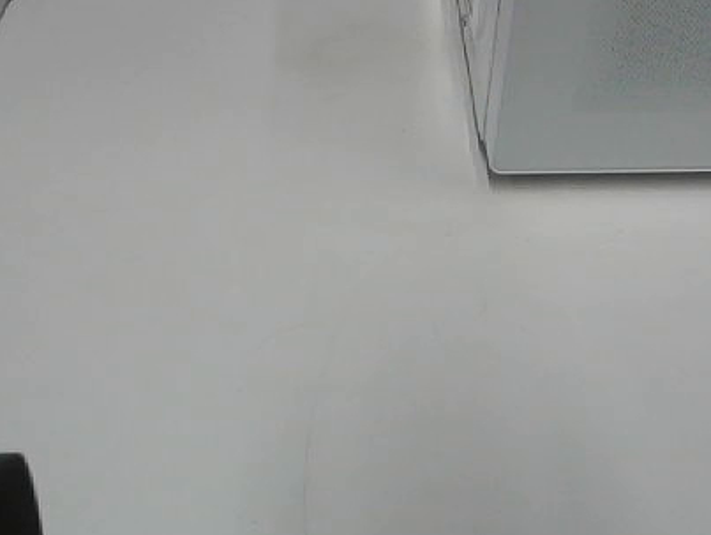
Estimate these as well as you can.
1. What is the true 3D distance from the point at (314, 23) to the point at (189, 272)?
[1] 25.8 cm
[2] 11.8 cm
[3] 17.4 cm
[1]
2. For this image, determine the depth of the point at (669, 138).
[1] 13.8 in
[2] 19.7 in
[2]
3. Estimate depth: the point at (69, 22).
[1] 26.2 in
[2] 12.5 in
[1]
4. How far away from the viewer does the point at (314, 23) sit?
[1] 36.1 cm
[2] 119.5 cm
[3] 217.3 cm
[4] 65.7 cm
[4]
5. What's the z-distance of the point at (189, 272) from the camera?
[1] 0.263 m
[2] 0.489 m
[2]
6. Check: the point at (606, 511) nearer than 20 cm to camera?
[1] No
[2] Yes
[1]
